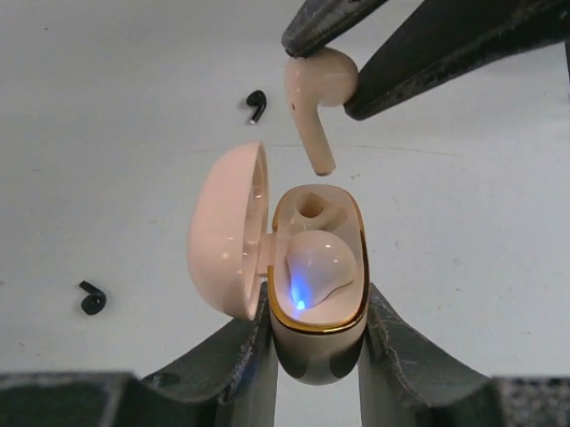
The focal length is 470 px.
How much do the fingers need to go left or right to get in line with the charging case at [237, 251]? From here, 1.6 cm left.
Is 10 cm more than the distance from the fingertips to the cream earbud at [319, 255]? yes
